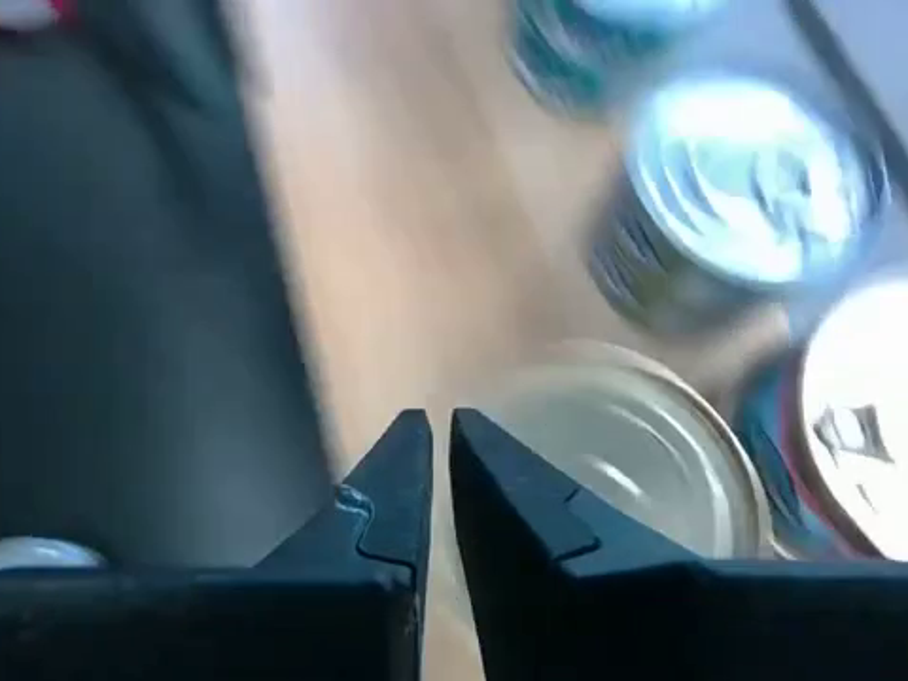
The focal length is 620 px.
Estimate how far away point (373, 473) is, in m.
0.079
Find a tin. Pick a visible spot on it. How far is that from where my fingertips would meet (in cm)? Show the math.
Where the fingertips would meet: pixel (453, 445), depth ≈ 10.9 cm
Tin: pixel (750, 192), depth ≈ 20.8 cm
Forward = object depth - fingertip depth = 20.8 - 10.9 = 9.9 cm
Right of the fingertips ≈ 11.1 cm
Down from the fingertips ≈ -6.9 cm
Distance = sqrt(forward^2 + right^2 + down^2) = sqrt(9.9^2 + 11.1^2 + (-6.9)^2) = 16.4 cm
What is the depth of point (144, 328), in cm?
41.8
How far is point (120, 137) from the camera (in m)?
0.467
